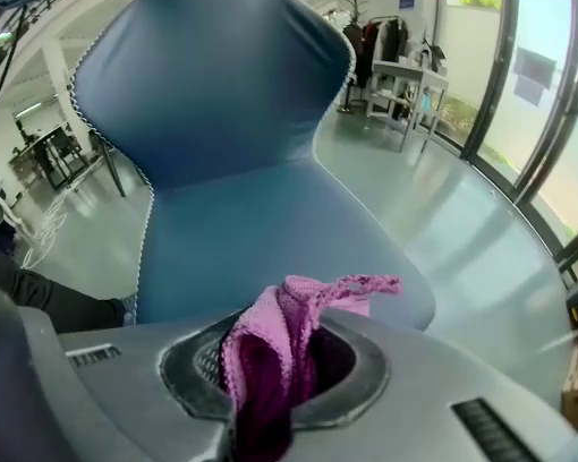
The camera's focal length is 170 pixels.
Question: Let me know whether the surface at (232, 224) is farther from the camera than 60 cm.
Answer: No

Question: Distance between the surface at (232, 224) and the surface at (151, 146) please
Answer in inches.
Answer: Approx. 8.2 in

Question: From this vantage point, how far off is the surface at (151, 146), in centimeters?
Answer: Approx. 22.7 cm

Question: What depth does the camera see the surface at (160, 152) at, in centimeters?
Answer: Approx. 24.3 cm

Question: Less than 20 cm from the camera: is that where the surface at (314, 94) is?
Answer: No

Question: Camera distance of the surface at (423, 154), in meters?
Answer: Approx. 1.493 m

